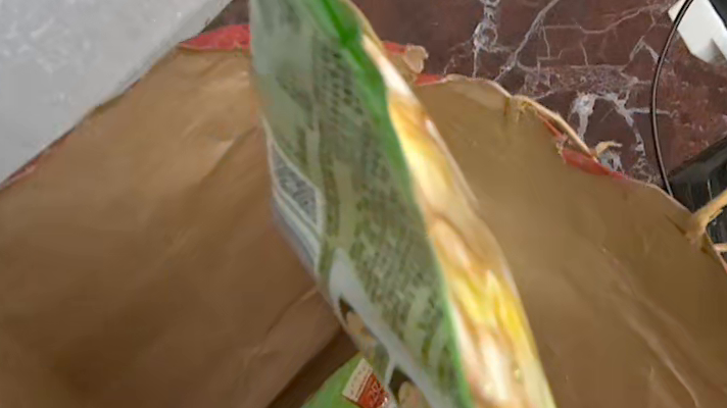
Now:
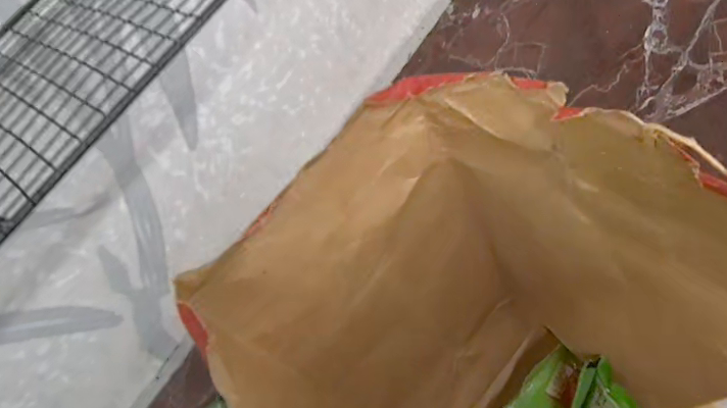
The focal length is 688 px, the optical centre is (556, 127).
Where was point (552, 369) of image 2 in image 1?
[355, 372]
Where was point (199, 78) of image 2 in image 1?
out of view
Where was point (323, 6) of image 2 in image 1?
out of view
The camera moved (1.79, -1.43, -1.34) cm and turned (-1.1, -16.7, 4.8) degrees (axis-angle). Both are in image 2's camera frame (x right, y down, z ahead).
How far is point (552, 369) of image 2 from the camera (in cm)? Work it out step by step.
In image 1: (355, 372)
Lens distortion: small, but non-square pixels can throw off triangulation
Depth ≈ 43.3 cm
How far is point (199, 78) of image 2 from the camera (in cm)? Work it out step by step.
In image 1: out of view, so can't triangulate
Depth ≈ 54.3 cm
